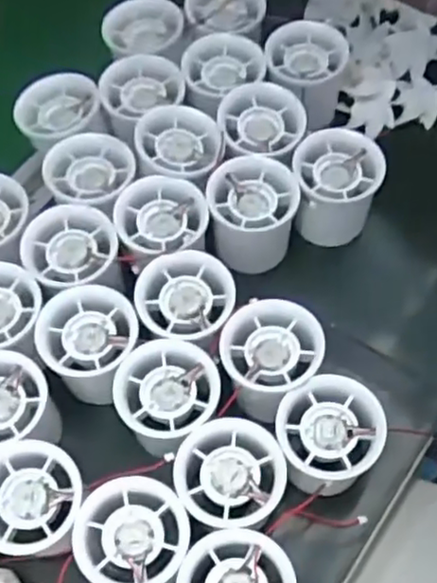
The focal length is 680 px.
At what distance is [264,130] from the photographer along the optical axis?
0.462 meters

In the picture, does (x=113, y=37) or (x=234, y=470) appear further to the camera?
(x=113, y=37)

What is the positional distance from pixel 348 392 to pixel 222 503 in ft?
0.296

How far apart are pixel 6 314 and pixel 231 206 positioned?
151 millimetres

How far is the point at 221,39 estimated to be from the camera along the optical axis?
0.499 m

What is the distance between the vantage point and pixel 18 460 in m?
0.347

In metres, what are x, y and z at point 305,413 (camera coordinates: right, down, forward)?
(0.047, 0.066, 0.361)

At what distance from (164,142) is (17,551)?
0.861ft

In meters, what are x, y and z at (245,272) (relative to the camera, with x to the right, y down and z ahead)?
(0.018, -0.011, 0.459)

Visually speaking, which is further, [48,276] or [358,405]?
[48,276]

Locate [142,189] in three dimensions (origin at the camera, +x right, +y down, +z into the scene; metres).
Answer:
(-0.047, -0.061, 0.431)

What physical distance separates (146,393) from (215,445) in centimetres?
5.0

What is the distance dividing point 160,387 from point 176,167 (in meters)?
0.144

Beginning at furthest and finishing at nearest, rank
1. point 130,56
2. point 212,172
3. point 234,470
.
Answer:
1. point 130,56
2. point 212,172
3. point 234,470

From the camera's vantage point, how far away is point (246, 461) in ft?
1.140

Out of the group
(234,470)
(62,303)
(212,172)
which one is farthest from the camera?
(212,172)

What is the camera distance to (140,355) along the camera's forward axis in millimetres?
375

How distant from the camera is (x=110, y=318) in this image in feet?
1.292

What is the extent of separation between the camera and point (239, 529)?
324 millimetres

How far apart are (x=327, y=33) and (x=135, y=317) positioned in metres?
0.256

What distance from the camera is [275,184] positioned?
0.438m

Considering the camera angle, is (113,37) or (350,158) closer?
(350,158)

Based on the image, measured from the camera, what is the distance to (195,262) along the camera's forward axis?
0.403 meters
